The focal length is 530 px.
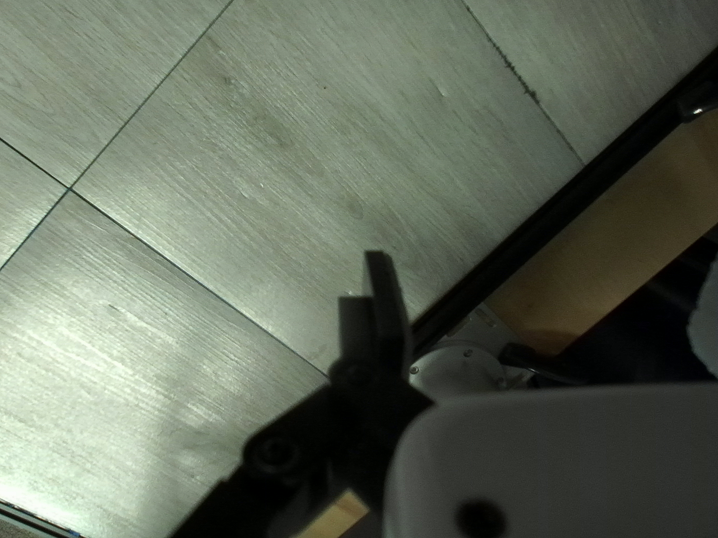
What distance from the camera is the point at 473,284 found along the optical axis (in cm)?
51.1

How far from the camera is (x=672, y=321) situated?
31.82 inches

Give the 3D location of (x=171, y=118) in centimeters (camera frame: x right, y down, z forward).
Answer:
(-14.1, -11.3, 39.4)

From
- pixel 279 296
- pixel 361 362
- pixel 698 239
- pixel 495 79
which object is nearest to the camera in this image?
pixel 361 362

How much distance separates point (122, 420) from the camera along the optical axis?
501 mm

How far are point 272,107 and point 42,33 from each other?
0.537ft

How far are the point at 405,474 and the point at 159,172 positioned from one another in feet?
1.262

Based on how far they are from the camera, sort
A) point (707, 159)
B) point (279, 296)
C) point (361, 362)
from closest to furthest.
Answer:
point (361, 362) → point (279, 296) → point (707, 159)

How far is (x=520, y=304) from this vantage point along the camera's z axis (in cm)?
54.4

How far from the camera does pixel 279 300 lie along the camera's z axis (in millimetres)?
483

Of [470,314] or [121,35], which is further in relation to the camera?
[470,314]

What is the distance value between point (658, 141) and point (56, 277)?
0.525 m

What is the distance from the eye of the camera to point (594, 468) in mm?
74

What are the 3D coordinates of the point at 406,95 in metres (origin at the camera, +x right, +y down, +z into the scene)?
(0.037, -0.137, 0.427)

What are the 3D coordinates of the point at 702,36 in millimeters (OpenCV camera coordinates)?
(285, -194, 464)

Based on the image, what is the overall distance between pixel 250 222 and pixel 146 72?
5.41 inches

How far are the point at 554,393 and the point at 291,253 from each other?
0.390m

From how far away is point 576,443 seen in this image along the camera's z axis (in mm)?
77

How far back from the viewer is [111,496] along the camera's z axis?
1.767 ft

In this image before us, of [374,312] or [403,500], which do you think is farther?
[374,312]

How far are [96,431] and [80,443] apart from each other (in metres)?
0.021

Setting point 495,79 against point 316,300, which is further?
point 316,300

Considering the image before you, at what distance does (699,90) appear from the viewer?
0.463m
